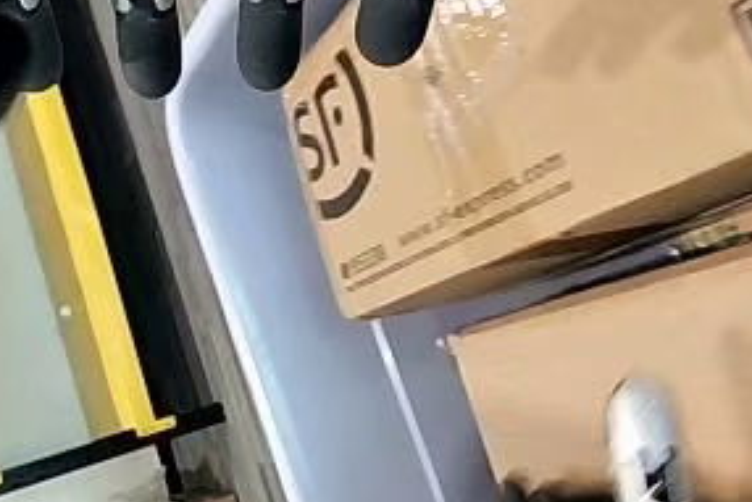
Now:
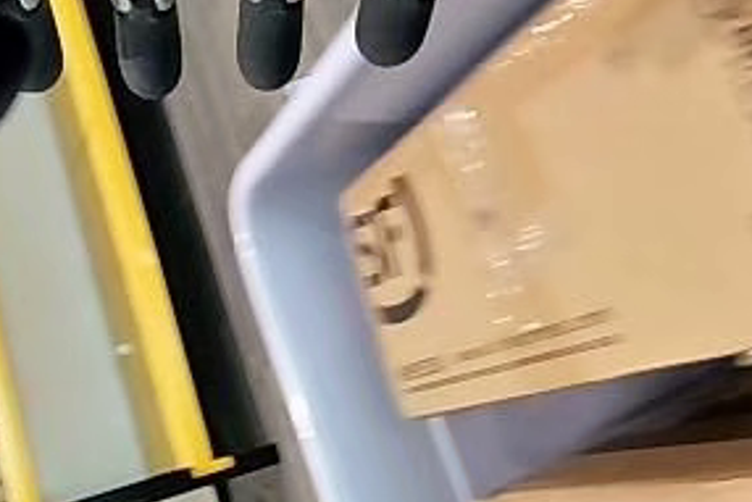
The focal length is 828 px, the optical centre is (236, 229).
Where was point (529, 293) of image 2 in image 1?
[476, 153]
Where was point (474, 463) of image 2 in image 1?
[419, 369]
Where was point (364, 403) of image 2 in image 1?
[304, 308]
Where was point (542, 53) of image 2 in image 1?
out of view
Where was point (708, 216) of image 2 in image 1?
[671, 26]
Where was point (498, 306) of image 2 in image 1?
[444, 174]
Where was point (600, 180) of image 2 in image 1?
[555, 8]
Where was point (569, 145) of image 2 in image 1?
out of view
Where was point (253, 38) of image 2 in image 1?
on the gripper
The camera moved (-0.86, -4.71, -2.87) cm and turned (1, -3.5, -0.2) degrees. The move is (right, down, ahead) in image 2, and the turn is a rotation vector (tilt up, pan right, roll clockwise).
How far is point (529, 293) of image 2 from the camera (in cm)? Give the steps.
In image 1: (476, 153)
Lens distortion: small
Corrected for the turn = (476, 153) rotated by (-1, 3.5, 0.2) degrees = (532, 167)
Parallax in y = 167 − 293 = -126 px
Pixels from centre = 167 − 229 = -62 px
Depth = (focal length × move down − pixels from centre × move ahead) ÷ parallax = (828 × (-4.71) − (-62) × (-2.87)) ÷ (-126) = (-3899.88 − 177.94) ÷ (-126) = -4077.82 ÷ (-126) = 32.4 cm
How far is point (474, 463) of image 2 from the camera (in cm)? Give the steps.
In image 1: (419, 369)
Lens distortion: small
Corrected for the turn = (419, 369) rotated by (-1, 3.5, 0.2) degrees = (473, 387)
Parallax in y = 387 − 463 = -76 px
Pixels from centre = 387 − 229 = 158 px
Depth = (focal length × move down − pixels from centre × move ahead) ÷ parallax = (828 × (-4.71) − 158 × (-2.87)) ÷ (-76) = (-3899.88 − (-453.46)) ÷ (-76) = -3446.42 ÷ (-76) = 45.3 cm
